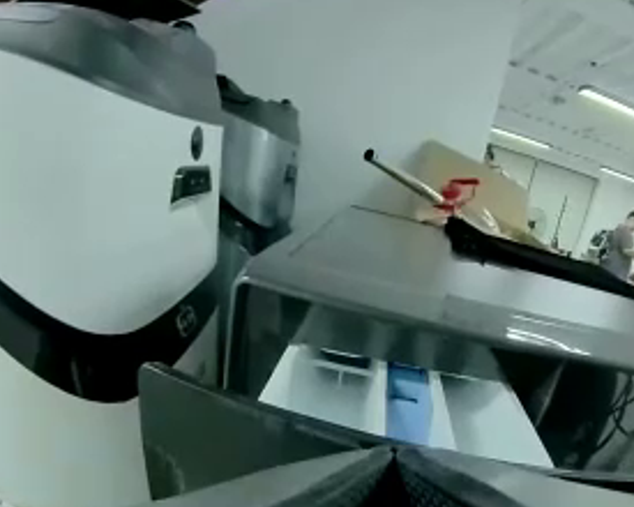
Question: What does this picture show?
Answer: It shows an indoor room with white and grey robot-like machines on the left and, in front, an open drawer with white compartments and a blue insert under a grey top that has a few items lying on it.

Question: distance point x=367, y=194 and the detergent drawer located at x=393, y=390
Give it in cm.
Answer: 141.0

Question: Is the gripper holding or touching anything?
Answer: The gripper at the bottom edge doesn't appear to be holding anything, though it's too close to the open drawer's front to tell if they touch.

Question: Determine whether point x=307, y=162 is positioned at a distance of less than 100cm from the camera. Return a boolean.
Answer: False

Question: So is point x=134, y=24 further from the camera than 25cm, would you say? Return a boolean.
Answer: True

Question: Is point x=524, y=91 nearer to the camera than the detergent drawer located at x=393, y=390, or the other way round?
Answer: detergent drawer located at x=393, y=390

